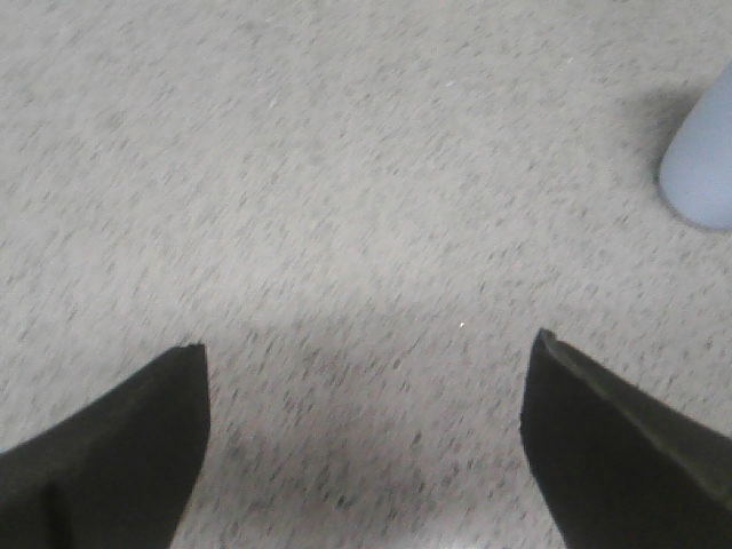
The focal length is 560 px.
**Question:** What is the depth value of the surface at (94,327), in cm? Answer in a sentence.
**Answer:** Along the camera's viewing axis, the surface at (94,327) is 24.6 cm out.

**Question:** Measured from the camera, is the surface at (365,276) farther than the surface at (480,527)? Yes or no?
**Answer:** Yes.

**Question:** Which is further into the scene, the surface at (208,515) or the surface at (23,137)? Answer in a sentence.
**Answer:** Between the surface at (208,515) and the surface at (23,137), the one lying at greater depth is the surface at (23,137).

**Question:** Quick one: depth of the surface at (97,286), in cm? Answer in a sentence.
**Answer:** The distance between the lens and the surface at (97,286) is 25.4 cm.

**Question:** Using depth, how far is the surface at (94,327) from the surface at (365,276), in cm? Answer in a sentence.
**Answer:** Measured in 3D, the distance from the surface at (94,327) to the surface at (365,276) is 12.2 cm.

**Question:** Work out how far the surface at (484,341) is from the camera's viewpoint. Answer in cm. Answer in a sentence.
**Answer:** Along the camera's viewing axis, the surface at (484,341) is 26.2 cm out.

